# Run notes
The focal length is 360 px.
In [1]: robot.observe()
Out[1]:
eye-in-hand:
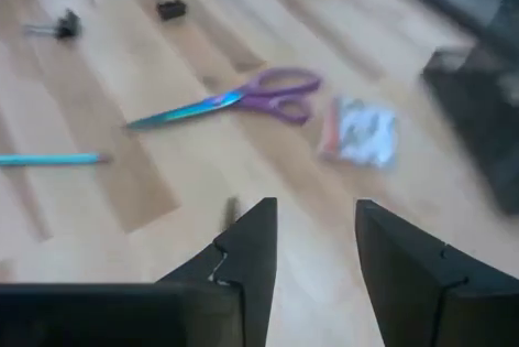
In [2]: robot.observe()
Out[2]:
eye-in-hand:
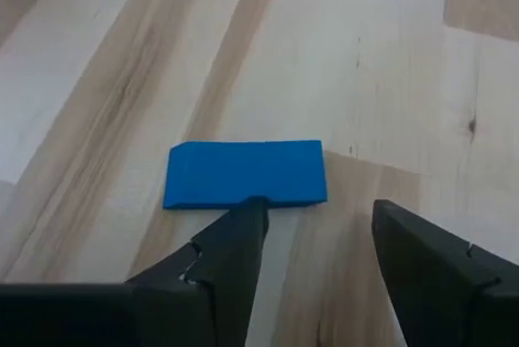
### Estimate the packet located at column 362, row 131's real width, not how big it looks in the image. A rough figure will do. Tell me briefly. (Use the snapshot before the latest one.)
The packet located at column 362, row 131 is roughly 8cm across.

